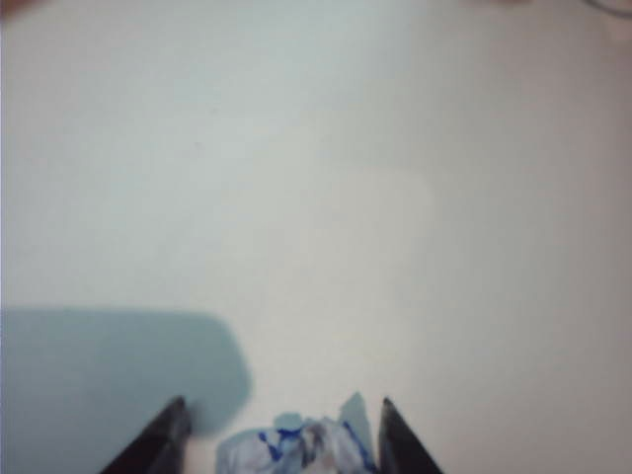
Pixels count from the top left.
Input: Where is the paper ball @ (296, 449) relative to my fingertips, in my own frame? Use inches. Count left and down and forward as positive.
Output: [-0.1, 0.7, 0.2]
